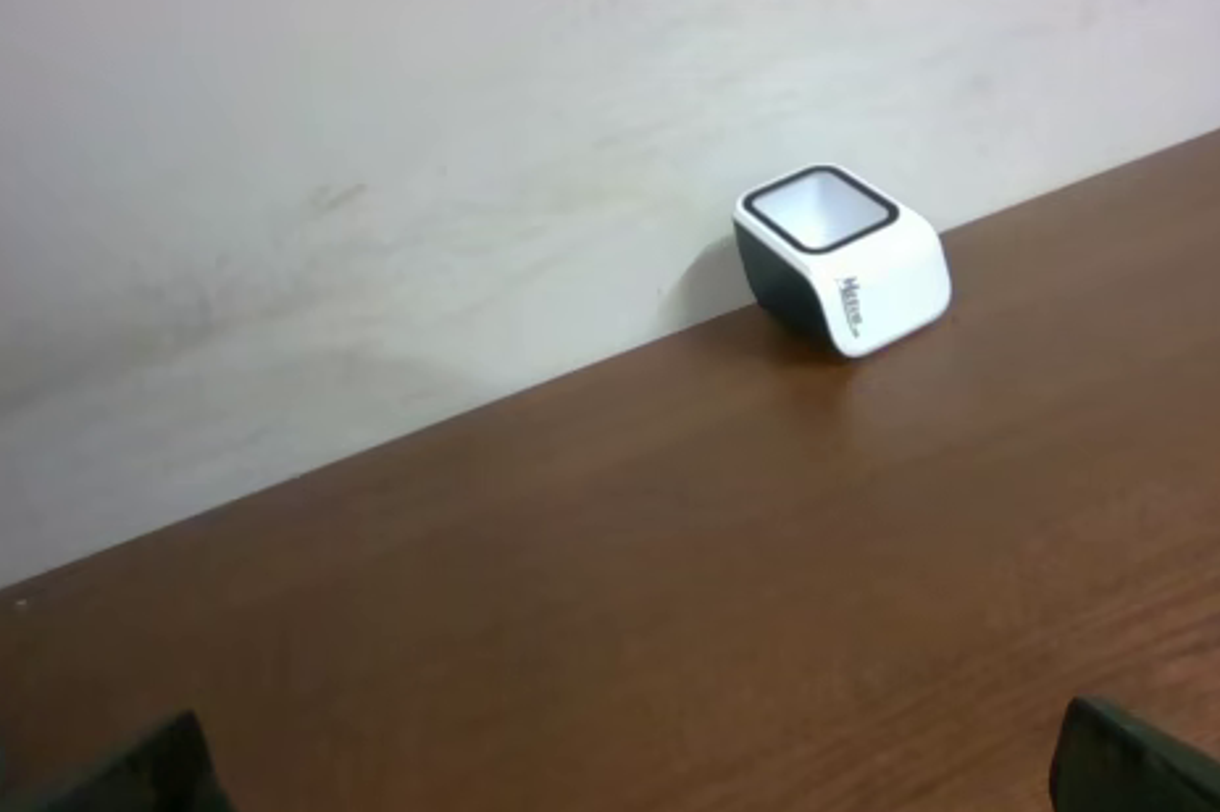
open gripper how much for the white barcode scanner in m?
0.120 m.
